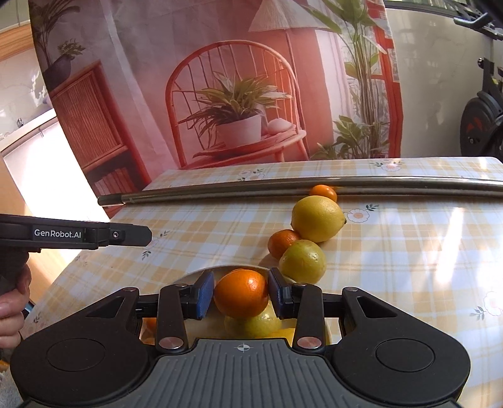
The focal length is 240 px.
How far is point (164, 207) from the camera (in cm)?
46.4
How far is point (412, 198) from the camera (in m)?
0.278
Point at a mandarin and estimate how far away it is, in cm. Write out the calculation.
Pixel: (283, 238)
Edges: (269, 252), (292, 230)
Apparent span = √((292 - 269)² + (252 - 230)²) = 32 px
Real span ≈ 3.6 cm
Distance from the camera = focal length · real span / apparent span = 240 · 3.6 / 32 = 27.0 cm
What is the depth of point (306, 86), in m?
0.650
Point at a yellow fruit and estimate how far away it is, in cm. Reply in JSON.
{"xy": [302, 262], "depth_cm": 21.0}
